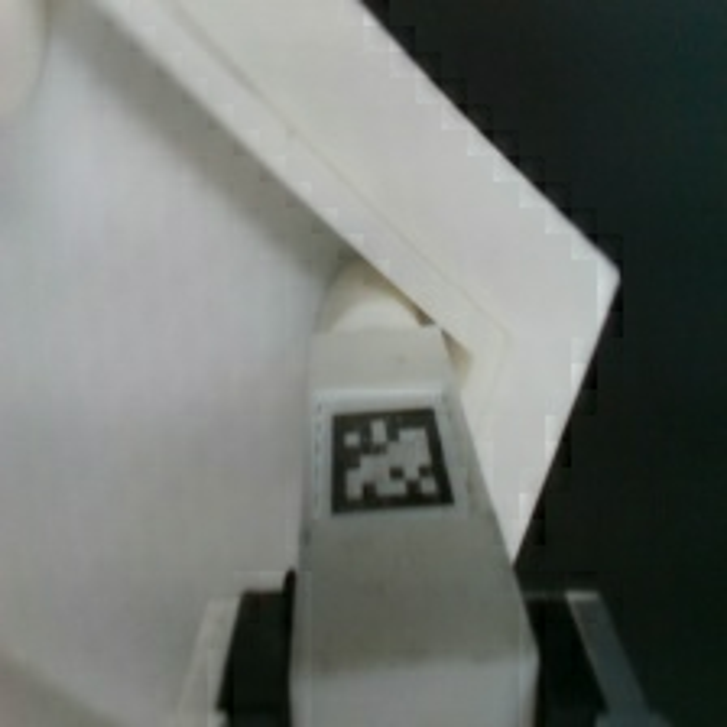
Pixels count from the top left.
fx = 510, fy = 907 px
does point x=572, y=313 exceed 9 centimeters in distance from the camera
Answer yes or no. yes
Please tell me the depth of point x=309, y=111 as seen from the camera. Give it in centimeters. 11.5 centimeters
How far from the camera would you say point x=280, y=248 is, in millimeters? 147 millimeters
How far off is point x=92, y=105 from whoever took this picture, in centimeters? 13.8 centimeters
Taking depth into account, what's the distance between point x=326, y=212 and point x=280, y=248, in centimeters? 3.1 centimeters
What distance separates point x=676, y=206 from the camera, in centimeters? 15.2 centimeters
